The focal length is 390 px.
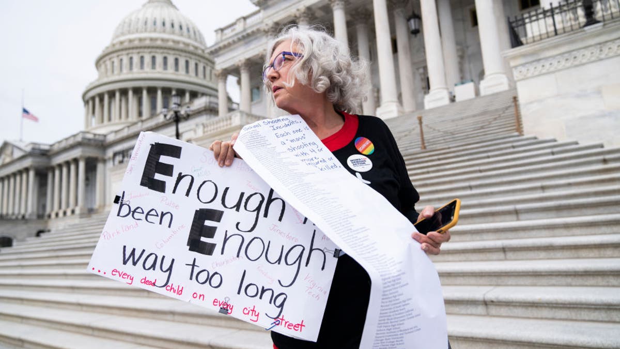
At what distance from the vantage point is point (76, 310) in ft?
22.2

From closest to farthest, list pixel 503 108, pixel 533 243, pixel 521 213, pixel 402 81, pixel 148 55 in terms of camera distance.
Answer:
1. pixel 533 243
2. pixel 521 213
3. pixel 503 108
4. pixel 402 81
5. pixel 148 55

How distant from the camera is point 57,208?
58.0 m

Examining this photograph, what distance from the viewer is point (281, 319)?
5.20ft

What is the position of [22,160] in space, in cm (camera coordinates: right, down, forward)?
(-4521, -220, 6122)

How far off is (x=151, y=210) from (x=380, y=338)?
1.20 meters

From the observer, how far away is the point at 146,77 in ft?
225

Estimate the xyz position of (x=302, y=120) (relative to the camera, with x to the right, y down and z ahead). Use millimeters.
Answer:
(-35, -249, 1803)

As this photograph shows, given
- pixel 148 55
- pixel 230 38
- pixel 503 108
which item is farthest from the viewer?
pixel 148 55

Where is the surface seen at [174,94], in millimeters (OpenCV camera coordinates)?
(-5818, -3426, 16734)

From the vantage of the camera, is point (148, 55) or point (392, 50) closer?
point (392, 50)

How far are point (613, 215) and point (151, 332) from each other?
5.75 m

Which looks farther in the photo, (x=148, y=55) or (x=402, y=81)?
(x=148, y=55)

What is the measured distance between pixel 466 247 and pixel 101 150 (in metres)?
61.4

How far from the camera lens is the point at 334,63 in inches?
73.4

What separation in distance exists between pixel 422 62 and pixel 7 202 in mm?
70524

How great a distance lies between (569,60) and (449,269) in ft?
24.7

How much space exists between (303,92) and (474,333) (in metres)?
2.68

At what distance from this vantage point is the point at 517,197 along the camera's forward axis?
5957mm

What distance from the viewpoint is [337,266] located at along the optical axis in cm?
160

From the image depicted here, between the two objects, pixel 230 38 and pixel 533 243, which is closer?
pixel 533 243

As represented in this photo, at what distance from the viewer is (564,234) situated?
4789 mm

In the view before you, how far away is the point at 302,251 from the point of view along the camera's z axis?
1661 mm
